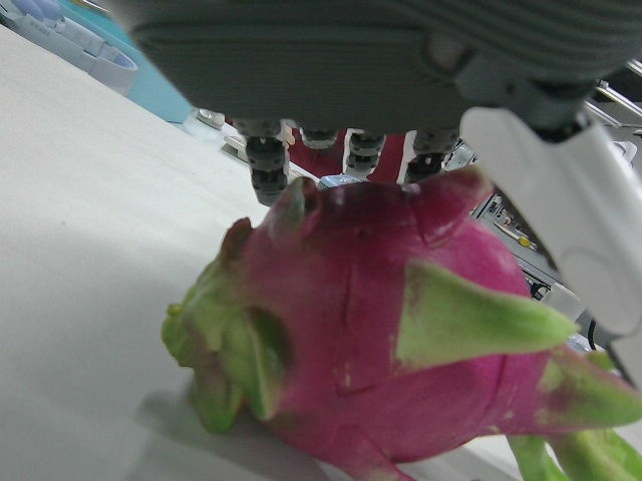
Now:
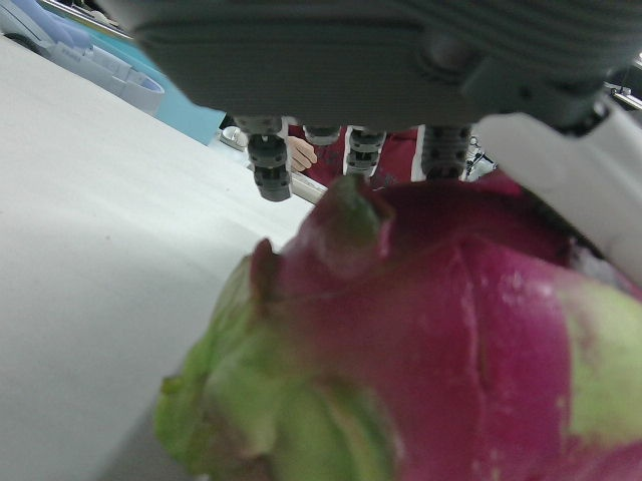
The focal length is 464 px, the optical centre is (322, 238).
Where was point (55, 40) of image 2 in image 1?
[24, 12]
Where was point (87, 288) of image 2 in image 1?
[38, 272]
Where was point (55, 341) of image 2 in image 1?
[1, 323]
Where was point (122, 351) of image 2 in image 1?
[68, 333]
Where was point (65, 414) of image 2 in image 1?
[6, 391]
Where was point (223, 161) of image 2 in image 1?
[191, 144]
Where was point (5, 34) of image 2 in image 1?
out of view
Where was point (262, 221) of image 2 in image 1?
[225, 207]
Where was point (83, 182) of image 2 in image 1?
[42, 165]
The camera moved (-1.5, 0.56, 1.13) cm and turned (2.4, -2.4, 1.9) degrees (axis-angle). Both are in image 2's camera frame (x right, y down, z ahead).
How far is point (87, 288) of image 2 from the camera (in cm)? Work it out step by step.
Match in image 1: (38, 272)
Lens distortion: small
Without the rotation = (38, 272) rotated by (-2.4, 2.4, -1.9) degrees = (64, 299)
Shift in x = 64 - 87 = -23 px
Pixels from centre = 64 - 322 = -258 px
Depth = (focal length · move right - pixels from centre · move ahead) / shift = (464 · (-1.5) - (-258) · 1.13) / (-23) = (-696 - (-291.54)) / (-23) = -404.46 / (-23) = 17.6 cm
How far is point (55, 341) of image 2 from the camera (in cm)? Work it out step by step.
Match in image 1: (1, 323)
Lens distortion: small
Without the rotation = (1, 323) rotated by (-2.4, 2.4, -1.9) degrees = (29, 351)
Shift in x = 29 - 55 = -26 px
Pixels from centre = 29 - 322 = -293 px
Depth = (focal length · move right - pixels from centre · move ahead) / shift = (464 · (-1.5) - (-293) · 1.13) / (-26) = (-696 - (-331.09)) / (-26) = -364.91 / (-26) = 14.0 cm
